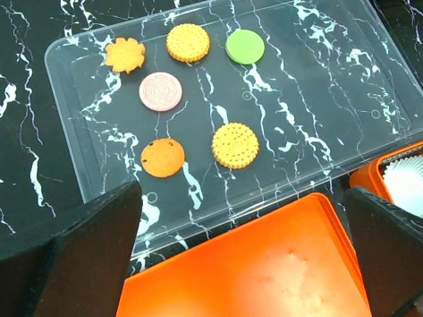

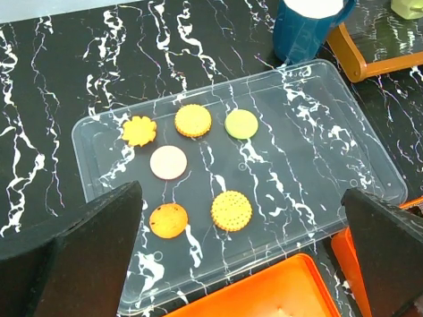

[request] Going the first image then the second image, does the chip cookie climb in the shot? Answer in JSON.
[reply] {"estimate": "no"}
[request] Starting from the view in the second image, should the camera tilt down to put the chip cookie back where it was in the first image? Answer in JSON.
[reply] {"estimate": "yes"}
